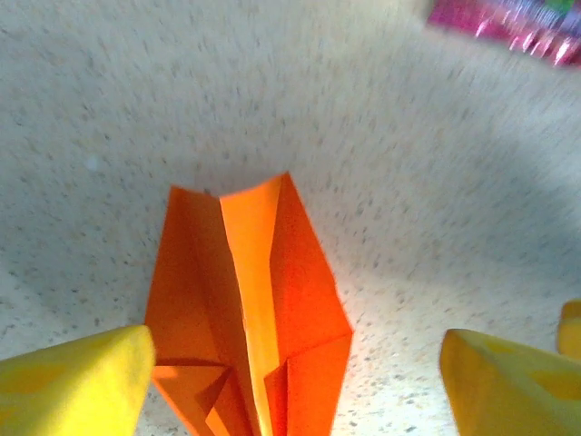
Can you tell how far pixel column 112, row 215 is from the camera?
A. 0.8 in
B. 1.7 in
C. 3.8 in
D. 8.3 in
D.

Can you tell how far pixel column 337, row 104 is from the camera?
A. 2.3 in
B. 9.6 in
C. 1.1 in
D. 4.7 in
B.

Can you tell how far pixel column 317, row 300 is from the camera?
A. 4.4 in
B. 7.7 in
B.

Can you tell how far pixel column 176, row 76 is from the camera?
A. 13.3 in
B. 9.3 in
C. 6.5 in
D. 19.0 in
B.

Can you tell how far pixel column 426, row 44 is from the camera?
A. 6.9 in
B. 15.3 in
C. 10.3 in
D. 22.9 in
C.

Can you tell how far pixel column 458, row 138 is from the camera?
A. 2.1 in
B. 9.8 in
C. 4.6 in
B.

